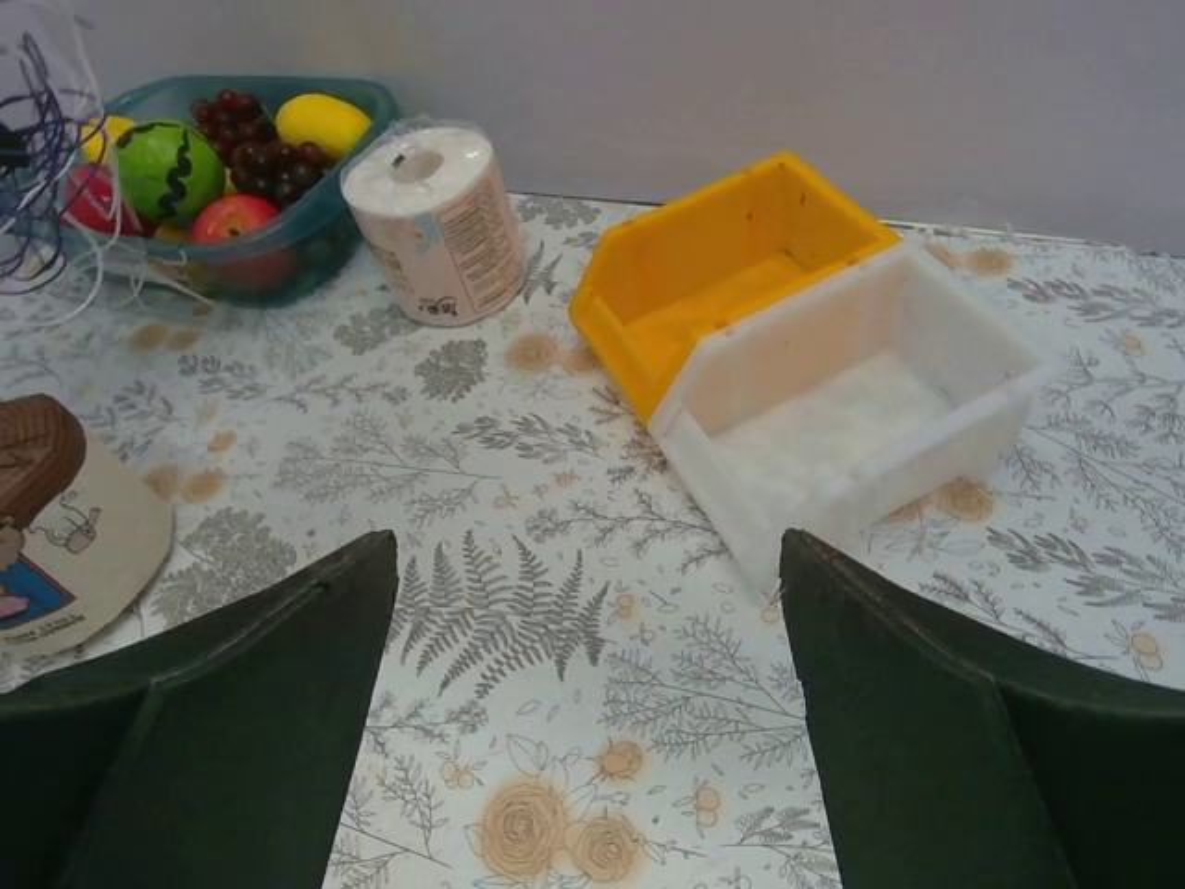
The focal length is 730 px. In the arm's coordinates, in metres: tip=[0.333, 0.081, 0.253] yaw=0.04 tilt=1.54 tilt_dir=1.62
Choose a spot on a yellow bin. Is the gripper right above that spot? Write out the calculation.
Yellow bin: pixel (706, 260)
Where the gripper would land: (682, 813)
Offset right in the image ≈ 0.044 m
Offset up in the image ≈ 0.352 m
Image right, in the arm's axes = (cos(yaw), sin(yaw)) = (cos(0.04), sin(0.04)) = (0.999, 0.040)
Image up, in the arm's axes = (-sin(yaw), cos(yaw)) = (-0.040, 0.999)
Move = offset right * image right + offset up * image up = 0.044 * (0.999, 0.040) + 0.352 * (-0.040, 0.999) = (0.030, 0.353) m
Goal = tip + move = (0.333, 0.081) + (0.030, 0.353) = (0.363, 0.434) m
Distance to move = sqrt(0.030^2 + 0.353^2) = 0.354 m
Lined up (within 0.02 m)? 0.354 >= 0.02, so no
